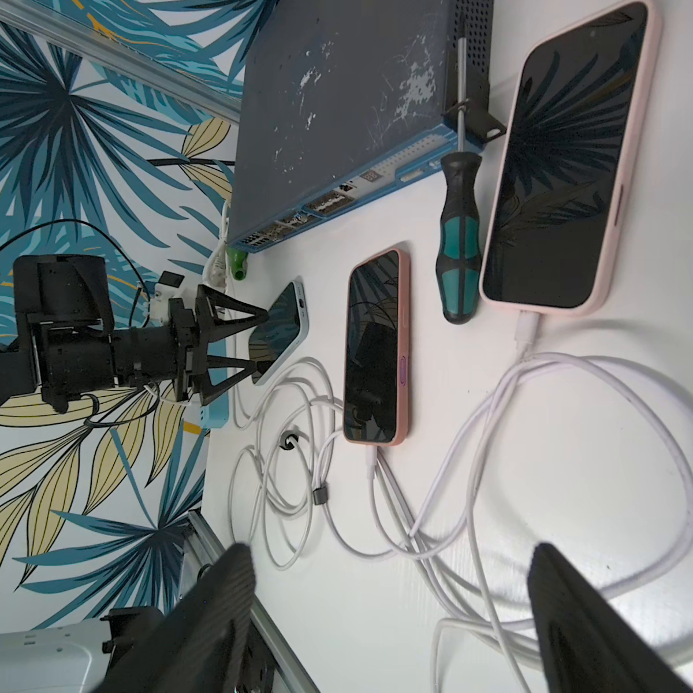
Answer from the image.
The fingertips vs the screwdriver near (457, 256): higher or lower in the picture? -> Lower.
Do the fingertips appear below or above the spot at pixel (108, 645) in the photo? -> Above.
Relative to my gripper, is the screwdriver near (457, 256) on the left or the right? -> Right.
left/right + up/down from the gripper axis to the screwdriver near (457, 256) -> 4.1 cm right, then 2.3 cm up.
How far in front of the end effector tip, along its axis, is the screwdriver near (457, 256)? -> Around 18.0 cm.
